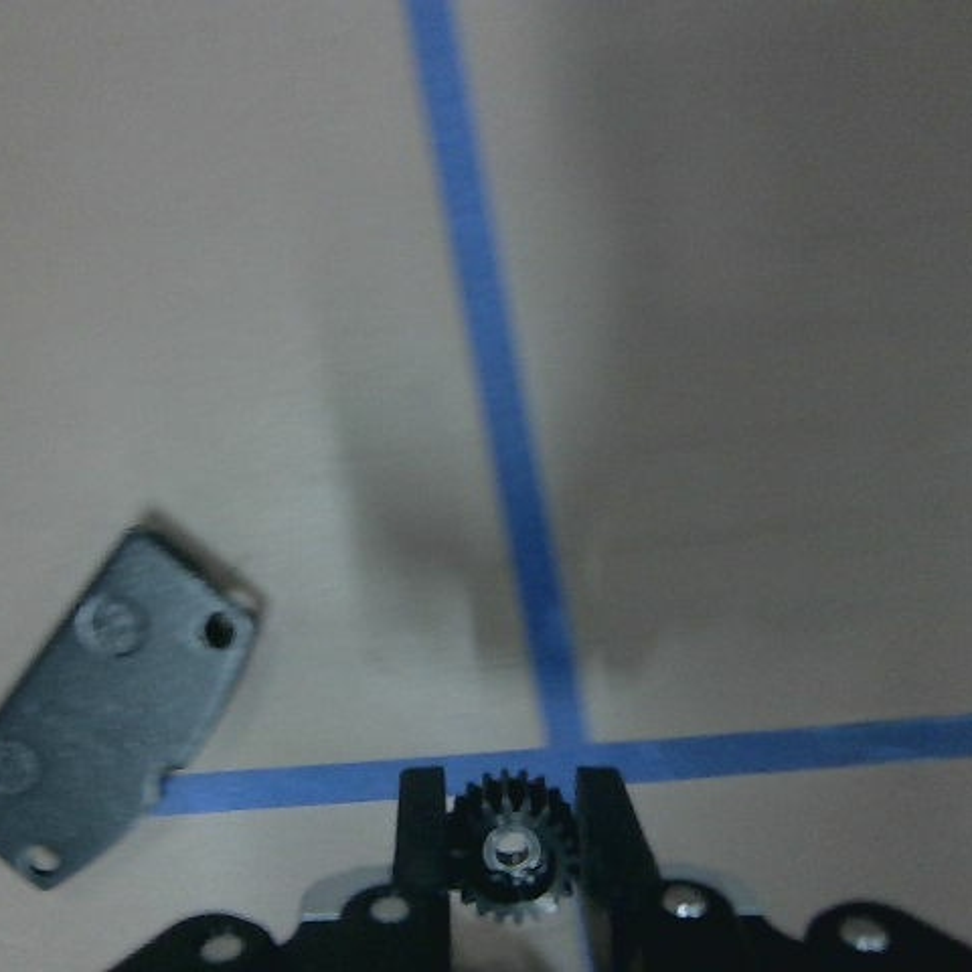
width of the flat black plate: 4.3 centimeters
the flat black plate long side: 9.1 centimeters
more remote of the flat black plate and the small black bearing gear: the flat black plate
